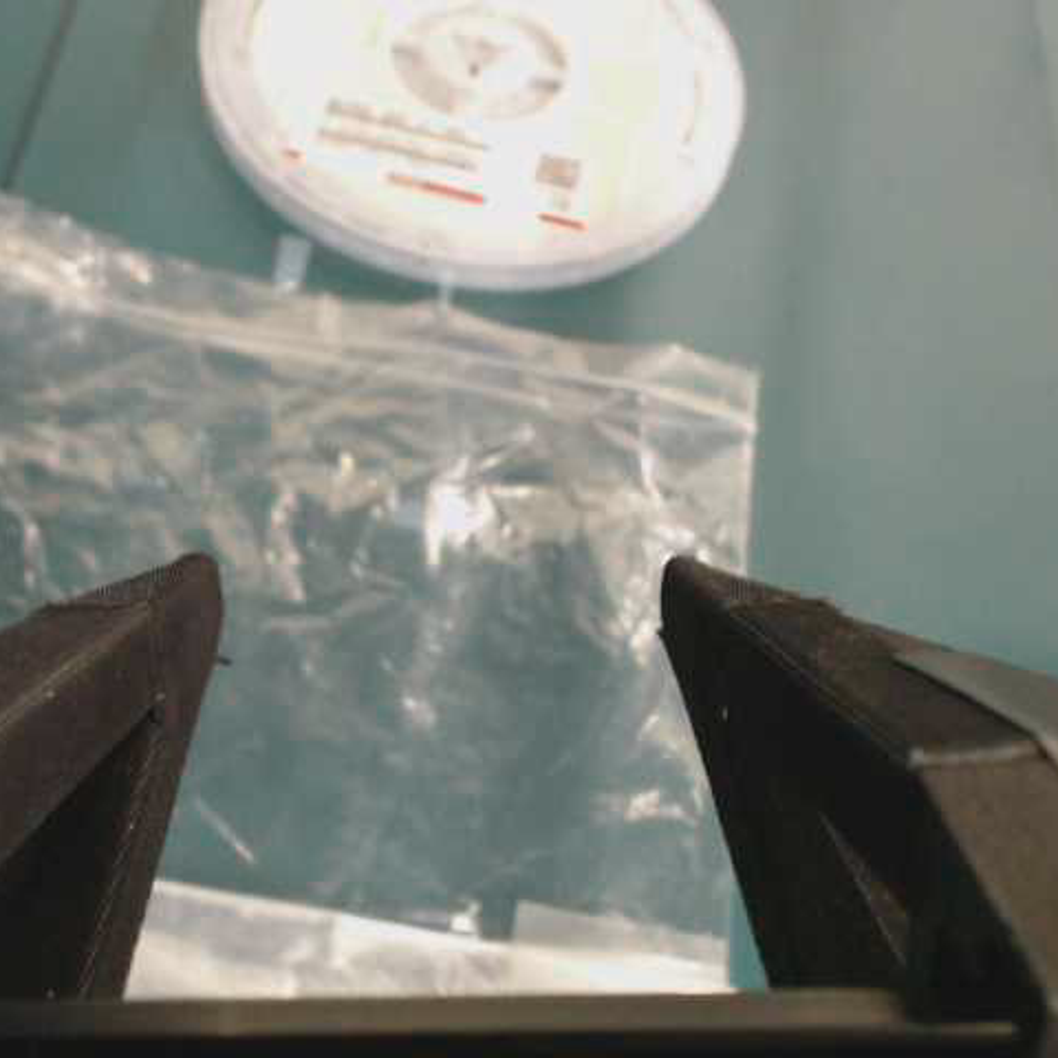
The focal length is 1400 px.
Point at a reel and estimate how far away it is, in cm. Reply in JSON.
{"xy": [472, 120], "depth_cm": 43.6}
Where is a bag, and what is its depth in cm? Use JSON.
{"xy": [344, 596], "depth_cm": 35.5}
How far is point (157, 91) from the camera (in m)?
0.438
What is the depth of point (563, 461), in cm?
38.5
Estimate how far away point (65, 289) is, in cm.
39.3
